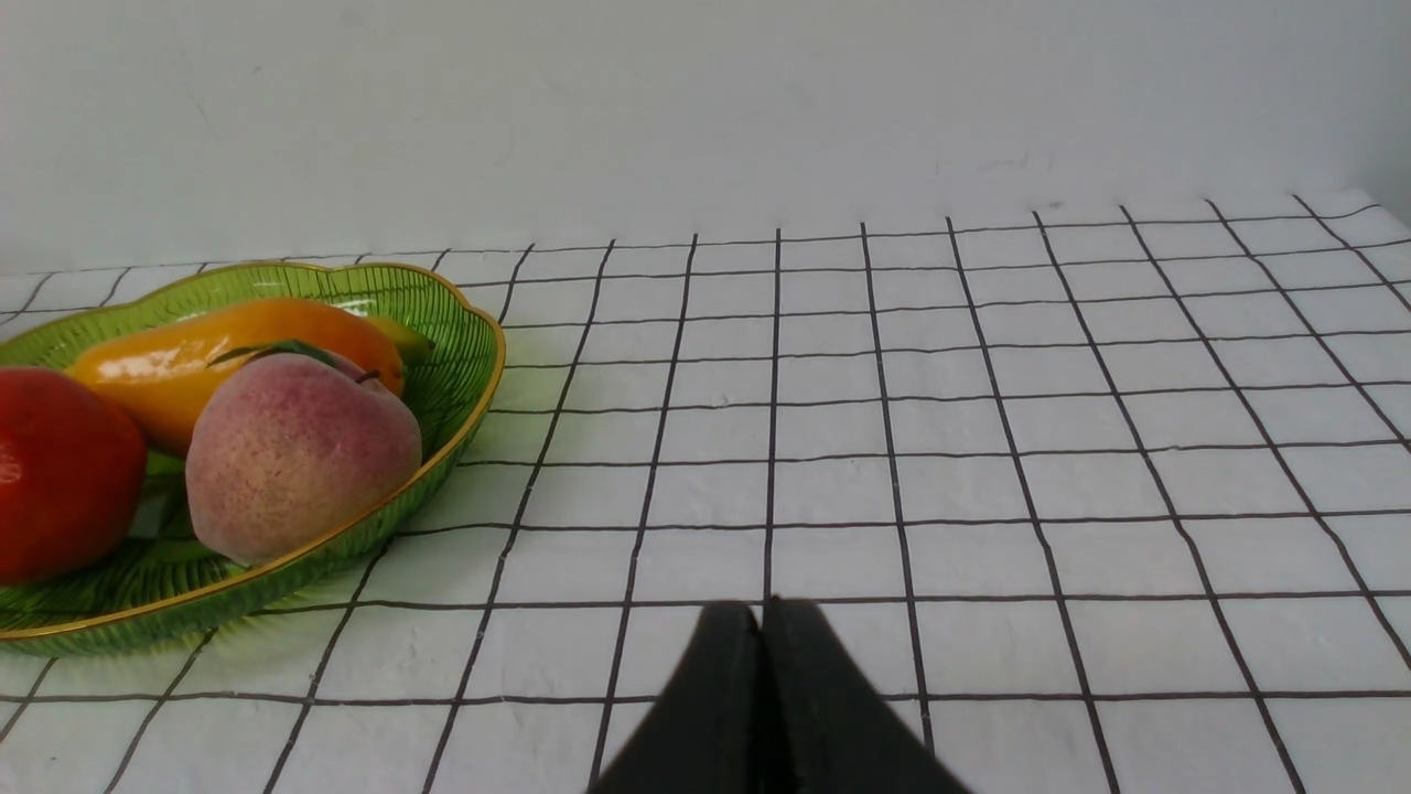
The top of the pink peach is 76 millimeters above the work surface.
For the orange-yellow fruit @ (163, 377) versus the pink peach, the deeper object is the orange-yellow fruit.
